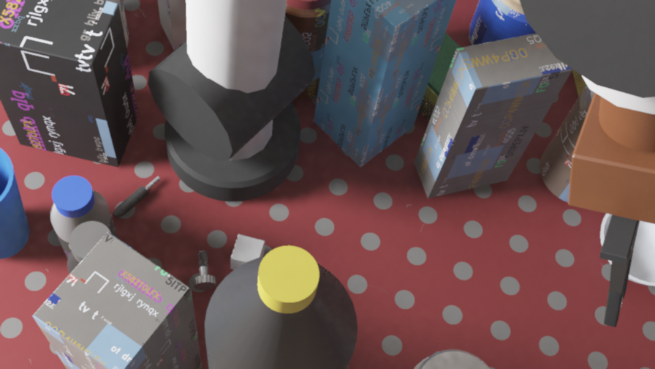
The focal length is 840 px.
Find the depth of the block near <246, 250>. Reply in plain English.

Roughly 72.9 cm from the viewpoint.

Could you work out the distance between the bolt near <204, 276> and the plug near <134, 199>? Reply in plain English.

The distance is about 10.2 cm.

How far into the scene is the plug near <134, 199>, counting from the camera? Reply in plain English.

Somewhere near 75.8 cm.

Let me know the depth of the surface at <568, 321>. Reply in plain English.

The surface at <568, 321> sits about 75.2 cm away.

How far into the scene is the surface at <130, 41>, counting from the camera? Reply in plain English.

That's 85.0 cm.

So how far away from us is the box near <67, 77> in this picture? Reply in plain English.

Somewhere near 66.4 cm.

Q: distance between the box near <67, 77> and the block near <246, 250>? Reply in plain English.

Estimated: 20.6 cm.

